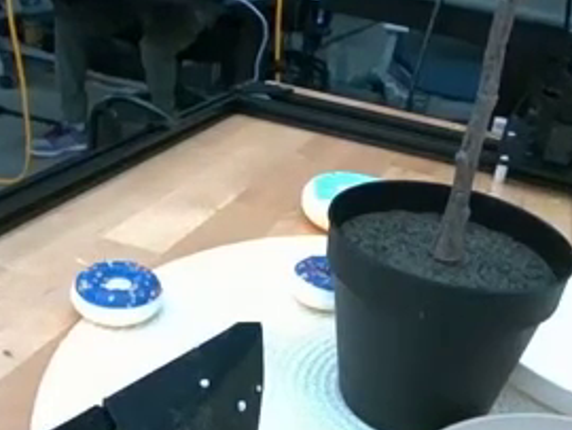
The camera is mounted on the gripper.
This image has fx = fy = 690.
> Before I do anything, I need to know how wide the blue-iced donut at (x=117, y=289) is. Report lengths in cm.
4.7 centimetres.
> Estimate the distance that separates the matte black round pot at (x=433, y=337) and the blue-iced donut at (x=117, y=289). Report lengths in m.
0.192 metres.
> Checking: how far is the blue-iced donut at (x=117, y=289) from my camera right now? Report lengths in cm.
38.8 centimetres.
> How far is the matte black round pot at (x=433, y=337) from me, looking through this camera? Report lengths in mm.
301 millimetres.
